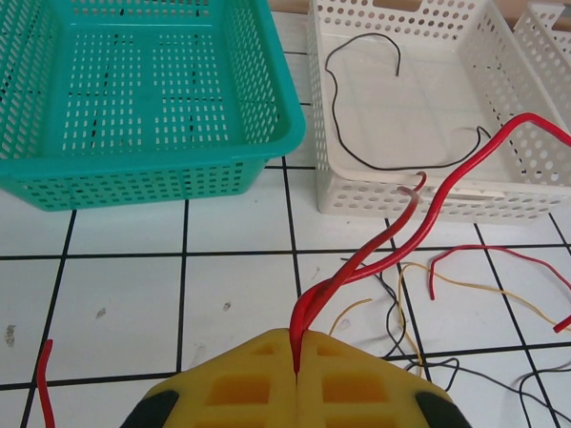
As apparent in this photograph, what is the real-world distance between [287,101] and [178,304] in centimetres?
18.8

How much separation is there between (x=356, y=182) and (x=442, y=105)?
0.254 meters

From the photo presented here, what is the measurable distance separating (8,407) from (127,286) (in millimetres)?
108

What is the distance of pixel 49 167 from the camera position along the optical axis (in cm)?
24.2

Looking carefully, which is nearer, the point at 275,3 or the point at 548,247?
the point at 548,247

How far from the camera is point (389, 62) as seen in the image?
526mm

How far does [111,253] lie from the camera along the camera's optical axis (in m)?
0.326

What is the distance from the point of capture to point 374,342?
1.038 feet

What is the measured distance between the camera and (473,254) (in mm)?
378

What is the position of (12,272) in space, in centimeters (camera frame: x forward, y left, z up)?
(30.6, 22.2, -4.7)

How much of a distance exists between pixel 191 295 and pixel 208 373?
0.256 metres

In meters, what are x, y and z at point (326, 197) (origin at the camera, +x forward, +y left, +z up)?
(0.349, -0.038, 0.015)

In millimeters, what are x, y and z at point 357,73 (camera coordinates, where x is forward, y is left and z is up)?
(502, -97, 187)

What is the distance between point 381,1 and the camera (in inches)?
19.97

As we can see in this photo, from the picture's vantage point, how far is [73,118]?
39.4 centimetres

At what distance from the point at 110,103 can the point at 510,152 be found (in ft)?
1.528

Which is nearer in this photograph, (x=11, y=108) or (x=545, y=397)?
(x=545, y=397)

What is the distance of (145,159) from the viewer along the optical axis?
0.837 feet

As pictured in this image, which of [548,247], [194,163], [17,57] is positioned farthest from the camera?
[548,247]

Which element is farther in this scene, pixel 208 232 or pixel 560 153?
pixel 560 153

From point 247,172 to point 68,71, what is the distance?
0.893 feet

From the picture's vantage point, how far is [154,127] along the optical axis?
404 mm

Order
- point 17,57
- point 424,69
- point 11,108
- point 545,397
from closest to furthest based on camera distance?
point 545,397, point 11,108, point 17,57, point 424,69
